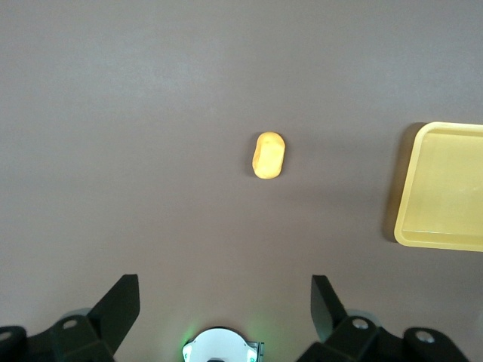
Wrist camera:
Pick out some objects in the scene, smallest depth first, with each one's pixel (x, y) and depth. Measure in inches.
1. yellow soap bar: [269, 154], 21.9 in
2. yellow plastic tray: [441, 207], 24.0 in

